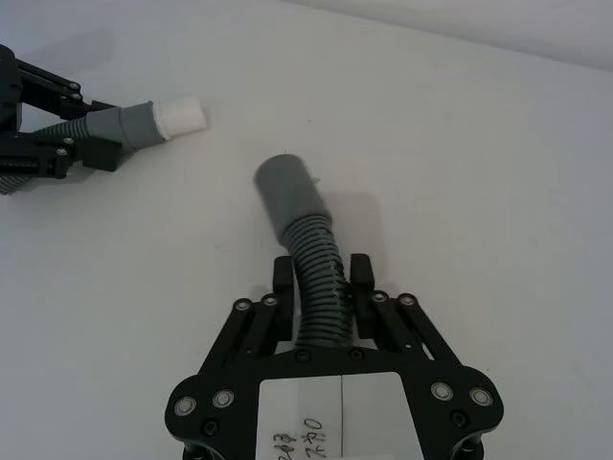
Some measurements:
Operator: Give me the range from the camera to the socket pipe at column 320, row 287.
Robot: 15.9 cm
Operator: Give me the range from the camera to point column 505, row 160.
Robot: 19.7 cm
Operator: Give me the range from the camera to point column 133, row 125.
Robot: 21.0 cm
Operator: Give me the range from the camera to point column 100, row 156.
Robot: 20.9 cm
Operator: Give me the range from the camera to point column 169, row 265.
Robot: 18.8 cm
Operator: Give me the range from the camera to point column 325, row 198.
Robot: 19.7 cm
